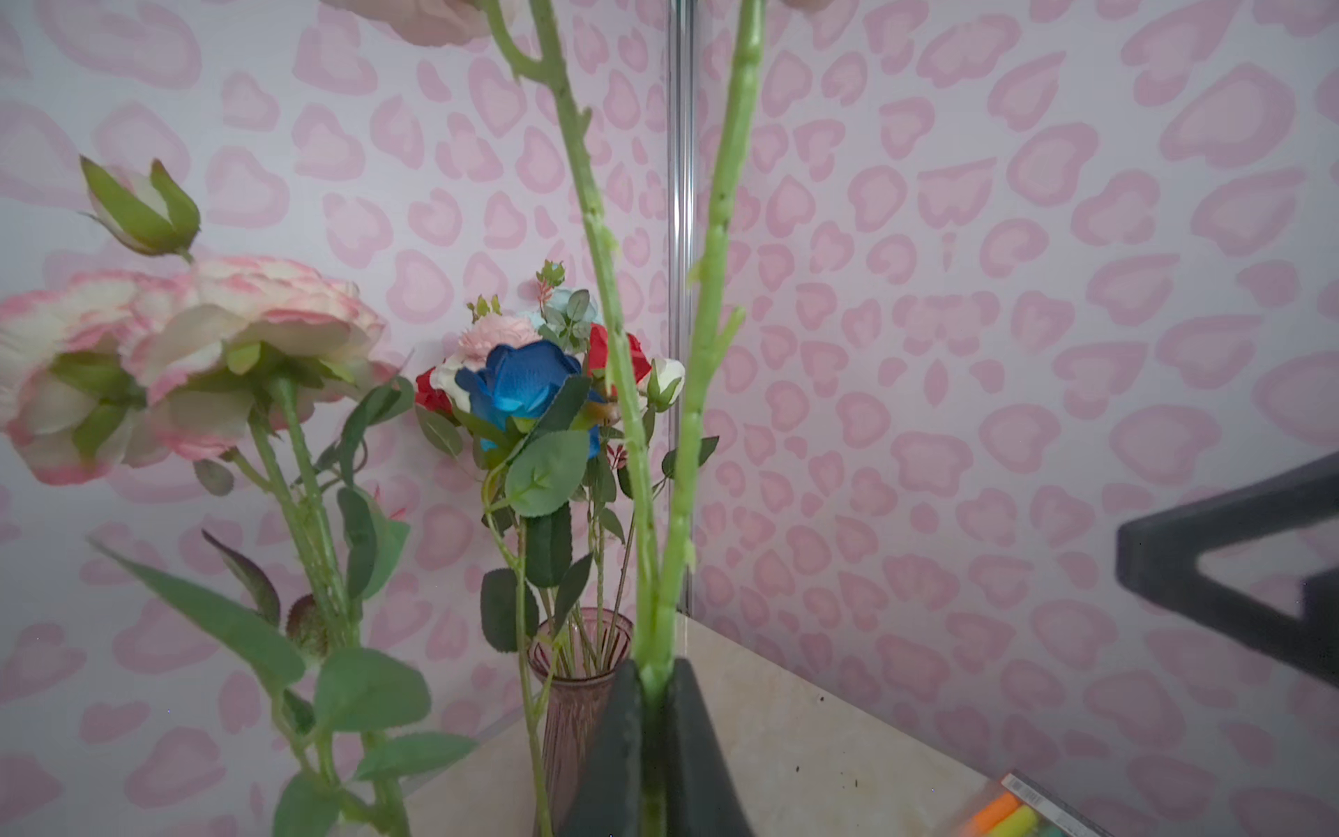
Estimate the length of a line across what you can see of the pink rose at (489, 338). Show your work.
Physical size: about 6.6 cm
Edge pixels: (458, 354), (529, 319)
Apparent size = sqrt((529 - 458)^2 + (354 - 319)^2) = 79 px
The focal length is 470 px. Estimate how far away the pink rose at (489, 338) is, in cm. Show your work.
Depth = focal length * physical size / apparent size = 470 * 6.6 / 79 = 39.3 cm
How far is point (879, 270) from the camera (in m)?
0.592
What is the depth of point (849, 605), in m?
0.673
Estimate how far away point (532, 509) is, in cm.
20.0
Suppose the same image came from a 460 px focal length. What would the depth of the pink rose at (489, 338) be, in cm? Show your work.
Depth = focal length * physical size / apparent size = 460 * 6.6 / 79 = 38.4 cm
